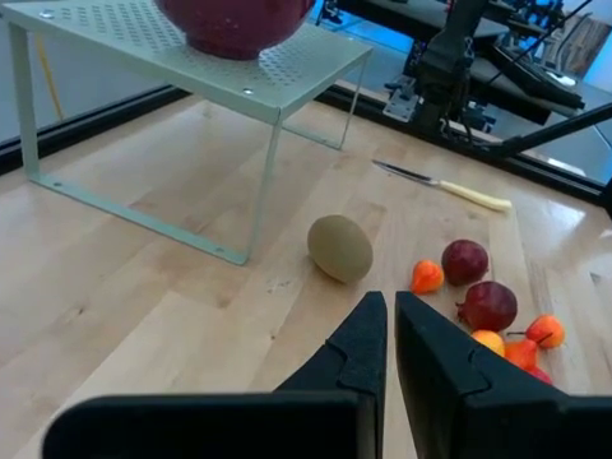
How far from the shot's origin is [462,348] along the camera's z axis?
7.0cm

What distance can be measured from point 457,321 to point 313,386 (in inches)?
14.02

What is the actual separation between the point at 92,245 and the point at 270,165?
0.168m

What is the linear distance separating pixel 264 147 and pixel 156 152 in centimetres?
14.1

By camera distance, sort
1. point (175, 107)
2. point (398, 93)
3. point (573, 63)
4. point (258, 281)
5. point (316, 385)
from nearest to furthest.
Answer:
point (316, 385), point (258, 281), point (175, 107), point (398, 93), point (573, 63)

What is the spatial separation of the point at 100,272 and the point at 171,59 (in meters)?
0.175

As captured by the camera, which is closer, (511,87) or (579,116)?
(579,116)

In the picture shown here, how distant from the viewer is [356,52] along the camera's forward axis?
1.645ft

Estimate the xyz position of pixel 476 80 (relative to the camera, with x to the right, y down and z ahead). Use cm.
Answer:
(44.1, -38.5, 102.8)

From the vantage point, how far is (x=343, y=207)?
49.9cm

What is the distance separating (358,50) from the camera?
0.516 meters

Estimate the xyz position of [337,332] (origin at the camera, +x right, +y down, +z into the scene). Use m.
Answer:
(0.006, 0.020, 0.080)

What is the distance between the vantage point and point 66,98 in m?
2.326

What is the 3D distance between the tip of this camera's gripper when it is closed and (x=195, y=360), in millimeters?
225

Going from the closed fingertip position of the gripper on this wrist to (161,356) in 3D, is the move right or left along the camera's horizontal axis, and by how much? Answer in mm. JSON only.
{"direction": "left", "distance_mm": 120}

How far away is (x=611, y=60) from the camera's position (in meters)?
4.420

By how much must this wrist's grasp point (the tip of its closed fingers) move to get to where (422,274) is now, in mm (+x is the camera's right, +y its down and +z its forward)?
(93, 24, 286)

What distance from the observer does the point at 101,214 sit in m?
0.398

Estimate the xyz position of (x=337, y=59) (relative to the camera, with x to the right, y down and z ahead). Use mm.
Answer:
(35, -186, 450)

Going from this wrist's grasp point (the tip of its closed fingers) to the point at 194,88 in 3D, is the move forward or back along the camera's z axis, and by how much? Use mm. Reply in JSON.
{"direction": "forward", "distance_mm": 202}

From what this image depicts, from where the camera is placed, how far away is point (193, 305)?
33.5 cm

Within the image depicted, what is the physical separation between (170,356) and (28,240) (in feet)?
0.537

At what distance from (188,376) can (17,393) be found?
9.4 cm

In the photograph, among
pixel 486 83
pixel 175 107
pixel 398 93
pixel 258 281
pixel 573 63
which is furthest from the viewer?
pixel 573 63

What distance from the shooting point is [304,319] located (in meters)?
0.346

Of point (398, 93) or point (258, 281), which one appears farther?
point (398, 93)
